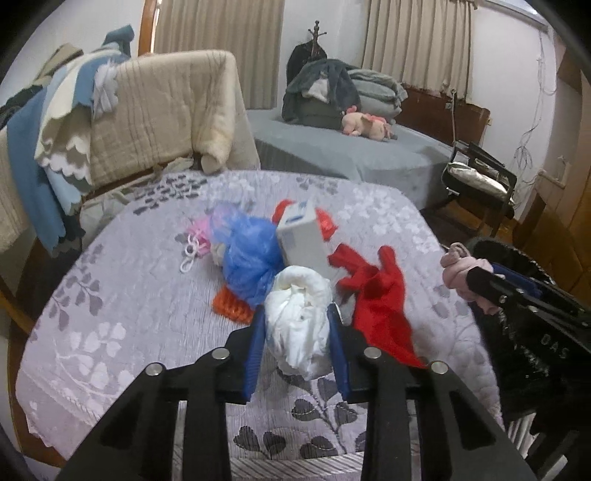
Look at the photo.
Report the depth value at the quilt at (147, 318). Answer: approx. 0.188 metres
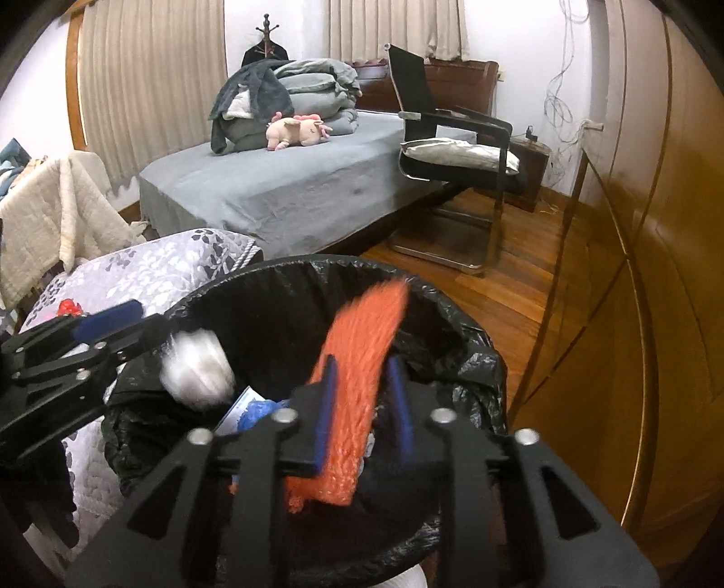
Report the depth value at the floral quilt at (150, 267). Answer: approx. 0.362 metres
